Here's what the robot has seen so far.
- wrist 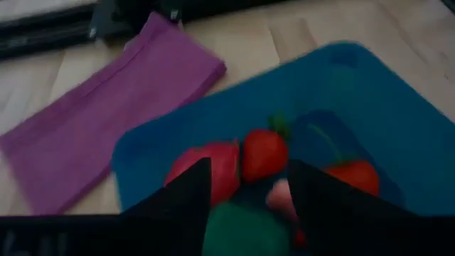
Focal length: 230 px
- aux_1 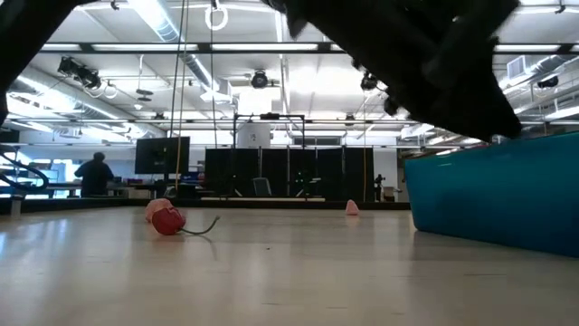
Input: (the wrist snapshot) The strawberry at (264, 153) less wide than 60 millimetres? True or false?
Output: true
